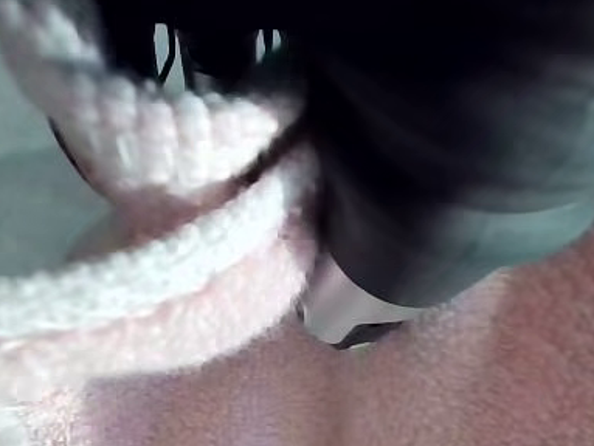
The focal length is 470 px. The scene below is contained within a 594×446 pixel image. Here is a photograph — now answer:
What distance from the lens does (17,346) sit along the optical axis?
0.330 ft

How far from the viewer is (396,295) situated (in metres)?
0.071

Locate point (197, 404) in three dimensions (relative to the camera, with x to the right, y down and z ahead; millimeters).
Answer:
(-25, 46, 117)

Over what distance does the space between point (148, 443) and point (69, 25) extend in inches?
3.73

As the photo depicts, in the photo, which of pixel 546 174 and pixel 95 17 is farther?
pixel 95 17

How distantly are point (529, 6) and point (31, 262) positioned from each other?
147 millimetres

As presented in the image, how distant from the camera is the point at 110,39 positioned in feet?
0.257

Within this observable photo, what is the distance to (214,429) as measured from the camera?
0.116m

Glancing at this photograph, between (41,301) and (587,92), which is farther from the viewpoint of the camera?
(41,301)

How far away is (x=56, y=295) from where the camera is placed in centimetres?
9.3

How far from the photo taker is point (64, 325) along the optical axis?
0.095 m

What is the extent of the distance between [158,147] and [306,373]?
6.4 cm

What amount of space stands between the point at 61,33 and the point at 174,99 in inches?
0.74

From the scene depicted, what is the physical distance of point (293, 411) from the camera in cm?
11.2

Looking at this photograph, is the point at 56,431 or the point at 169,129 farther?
the point at 56,431

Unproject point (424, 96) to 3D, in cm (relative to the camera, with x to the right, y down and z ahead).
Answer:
(1.6, -1.5, 5.7)

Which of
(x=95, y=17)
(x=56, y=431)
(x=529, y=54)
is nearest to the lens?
(x=529, y=54)

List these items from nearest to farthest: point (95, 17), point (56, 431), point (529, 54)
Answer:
point (529, 54)
point (95, 17)
point (56, 431)

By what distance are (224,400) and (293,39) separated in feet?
0.280

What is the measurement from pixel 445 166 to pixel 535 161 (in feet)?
0.035

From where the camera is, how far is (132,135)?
81 millimetres

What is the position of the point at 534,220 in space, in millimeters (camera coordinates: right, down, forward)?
(34, 0, 65)

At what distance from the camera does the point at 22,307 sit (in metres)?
0.096
